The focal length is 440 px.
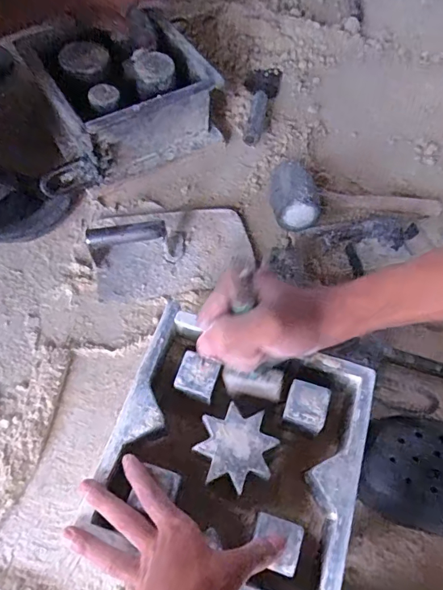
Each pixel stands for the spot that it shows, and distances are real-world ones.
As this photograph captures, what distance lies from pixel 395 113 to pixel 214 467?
0.725 m

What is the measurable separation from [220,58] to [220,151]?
0.820 feet

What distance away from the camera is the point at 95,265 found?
0.630 m

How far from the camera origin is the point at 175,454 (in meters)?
0.465

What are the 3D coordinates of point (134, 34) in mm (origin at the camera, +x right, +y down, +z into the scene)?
(-132, -393, 663)

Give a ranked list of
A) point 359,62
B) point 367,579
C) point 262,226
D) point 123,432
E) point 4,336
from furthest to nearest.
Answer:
point 359,62 > point 262,226 > point 4,336 > point 367,579 > point 123,432

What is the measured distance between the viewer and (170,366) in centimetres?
47.9

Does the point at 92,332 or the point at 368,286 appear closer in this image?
the point at 368,286

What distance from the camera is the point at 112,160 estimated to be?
0.660m

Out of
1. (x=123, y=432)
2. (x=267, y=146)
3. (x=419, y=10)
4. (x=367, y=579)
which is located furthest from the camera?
(x=419, y=10)

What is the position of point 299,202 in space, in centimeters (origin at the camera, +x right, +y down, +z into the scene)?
(11.1, -13.2, 62.8)

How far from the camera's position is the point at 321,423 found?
422 mm

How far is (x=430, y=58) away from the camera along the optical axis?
0.916 metres

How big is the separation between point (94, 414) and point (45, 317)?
0.154 metres

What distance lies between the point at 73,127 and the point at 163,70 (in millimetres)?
156

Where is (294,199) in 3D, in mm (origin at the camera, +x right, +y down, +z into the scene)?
(104, -136, 628)

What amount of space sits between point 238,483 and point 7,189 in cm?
51.9

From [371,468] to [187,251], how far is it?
37.2 cm

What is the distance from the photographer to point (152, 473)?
0.398 m

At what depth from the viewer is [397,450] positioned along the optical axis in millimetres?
475

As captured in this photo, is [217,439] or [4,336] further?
[4,336]

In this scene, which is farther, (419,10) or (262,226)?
(419,10)

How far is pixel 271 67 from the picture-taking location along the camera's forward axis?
0.850 meters
